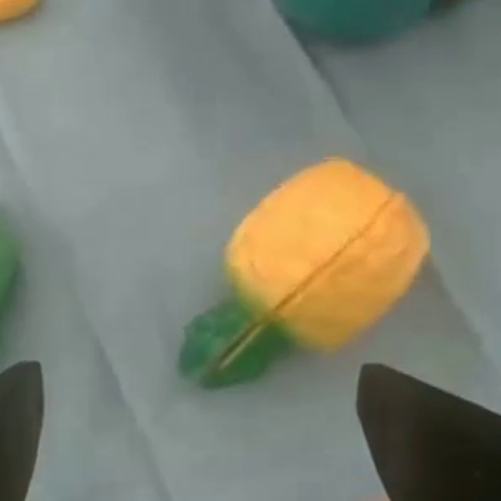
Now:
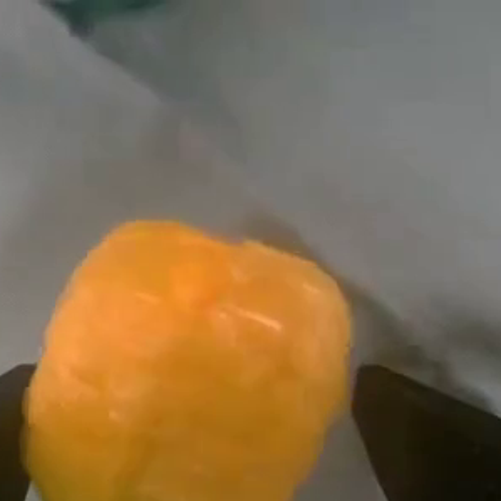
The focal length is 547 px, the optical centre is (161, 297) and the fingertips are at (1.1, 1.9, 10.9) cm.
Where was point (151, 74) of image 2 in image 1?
[341, 90]
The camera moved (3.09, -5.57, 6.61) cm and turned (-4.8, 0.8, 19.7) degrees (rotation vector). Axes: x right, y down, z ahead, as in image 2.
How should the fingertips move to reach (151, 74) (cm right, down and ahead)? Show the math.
Same point in image 1: (341, 90)
Lens distortion: small
With the camera's turn undone = (341, 90) rotated by (4.8, -0.8, -19.7) degrees = (249, -13)
Disparity in x = 249 - 151 = 98 px
Pixels from centre = 249 - 161 = 88 px
Depth = (focal length × move right - pixels from centre × move ahead) / disparity = (547 × 3.09 - 88 × 6.61) / 98 = (1690.23 - 581.68) / 98 = 1108.55 / 98 = 11.3 cm
Right of the camera = (x - centre x) × depth / focal length = (151 - 161) × 11.3 / 547 = -0.2 cm
Down from the camera = (y - centre y) × depth / focal length = (74 - 297) × 11.3 / 547 = -4.6 cm
From the fingertips = (right, down, depth) - fingertips = (-0.2, -4.6, 11.3) - (1.1, 1.9, 10.9) = (-1.3, -6.5, 0.4) cm
Is that point where the fingertips would close? no
